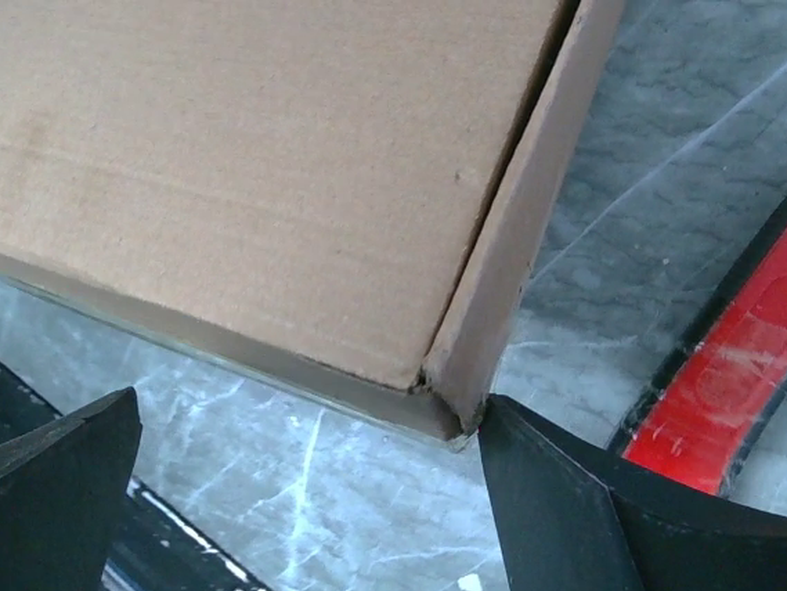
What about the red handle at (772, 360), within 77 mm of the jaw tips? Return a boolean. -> False
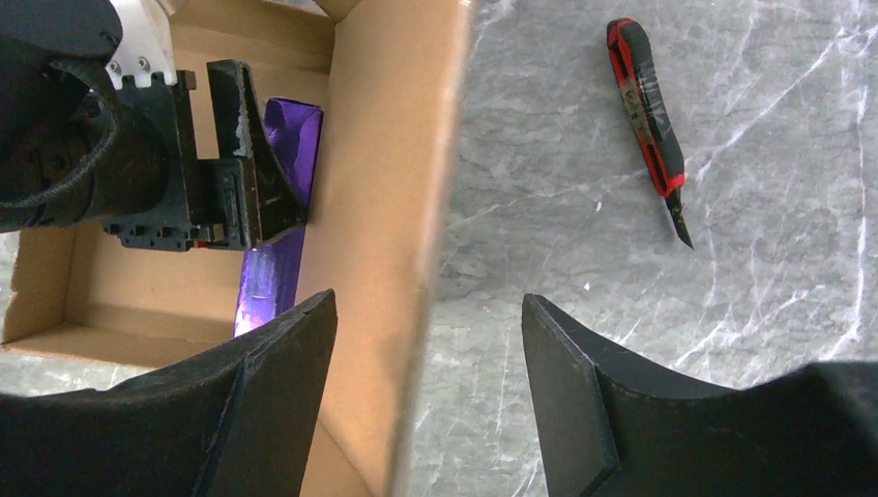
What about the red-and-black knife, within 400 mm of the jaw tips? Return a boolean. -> True
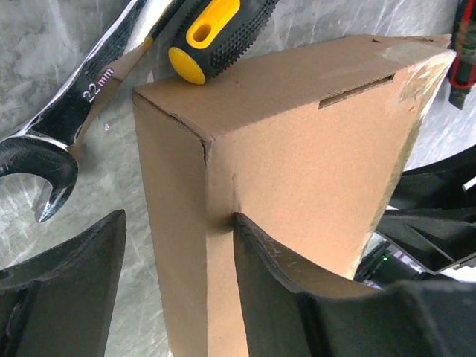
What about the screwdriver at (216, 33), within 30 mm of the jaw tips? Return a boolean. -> False
